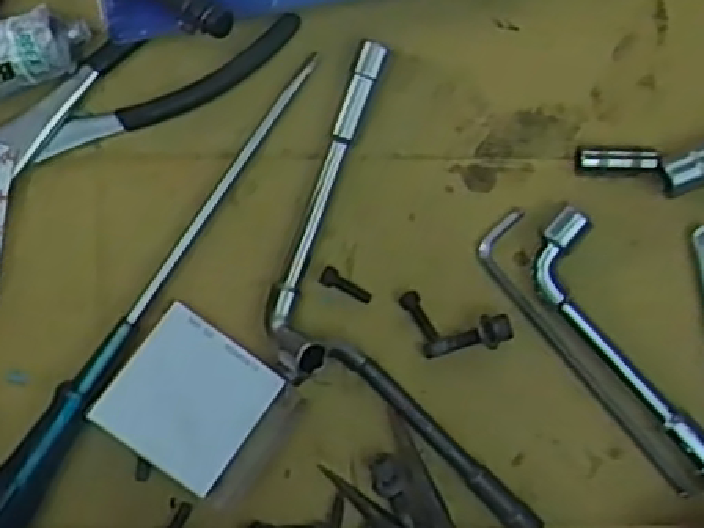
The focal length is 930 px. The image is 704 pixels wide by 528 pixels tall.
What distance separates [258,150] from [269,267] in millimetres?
56

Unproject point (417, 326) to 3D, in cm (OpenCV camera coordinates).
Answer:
(3.1, 3.0, 45.0)

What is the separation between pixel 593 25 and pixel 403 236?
138mm

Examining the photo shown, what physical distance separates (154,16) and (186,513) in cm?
23.3

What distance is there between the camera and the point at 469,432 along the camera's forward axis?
0.46 meters

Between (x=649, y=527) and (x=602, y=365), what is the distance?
0.09m

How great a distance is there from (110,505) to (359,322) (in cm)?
14.8

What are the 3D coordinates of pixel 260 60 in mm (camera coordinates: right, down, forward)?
(-43, -95, 437)

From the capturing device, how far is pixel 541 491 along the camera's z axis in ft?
1.52

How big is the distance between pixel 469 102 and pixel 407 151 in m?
0.04

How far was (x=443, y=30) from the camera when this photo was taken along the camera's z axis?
44.6 centimetres

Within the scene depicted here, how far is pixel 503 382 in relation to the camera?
450 millimetres

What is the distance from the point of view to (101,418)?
0.42 meters

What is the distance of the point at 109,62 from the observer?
1.402ft

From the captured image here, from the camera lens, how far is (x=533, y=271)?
0.45m

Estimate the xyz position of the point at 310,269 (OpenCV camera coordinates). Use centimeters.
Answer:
(-2.0, 0.3, 44.8)

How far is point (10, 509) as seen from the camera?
0.43 meters

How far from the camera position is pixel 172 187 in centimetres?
43.8
